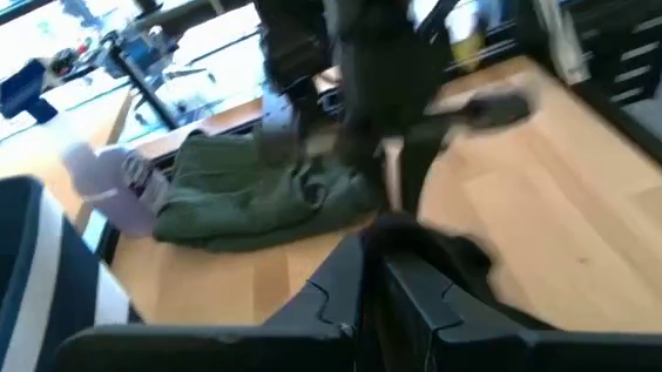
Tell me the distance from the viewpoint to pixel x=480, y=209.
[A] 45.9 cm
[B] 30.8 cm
A
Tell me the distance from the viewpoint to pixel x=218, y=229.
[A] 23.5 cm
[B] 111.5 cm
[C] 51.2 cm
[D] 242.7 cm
C
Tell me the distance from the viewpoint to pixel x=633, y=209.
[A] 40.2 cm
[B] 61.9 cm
A
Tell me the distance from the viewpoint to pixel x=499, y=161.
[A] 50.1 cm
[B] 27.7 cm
A
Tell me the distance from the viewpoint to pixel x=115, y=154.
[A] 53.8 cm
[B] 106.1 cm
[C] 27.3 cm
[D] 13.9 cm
A
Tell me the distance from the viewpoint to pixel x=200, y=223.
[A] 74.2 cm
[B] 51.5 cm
B
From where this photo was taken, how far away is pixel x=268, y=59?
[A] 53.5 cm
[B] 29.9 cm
A
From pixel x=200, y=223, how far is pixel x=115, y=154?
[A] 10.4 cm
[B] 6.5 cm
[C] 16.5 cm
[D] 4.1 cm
C
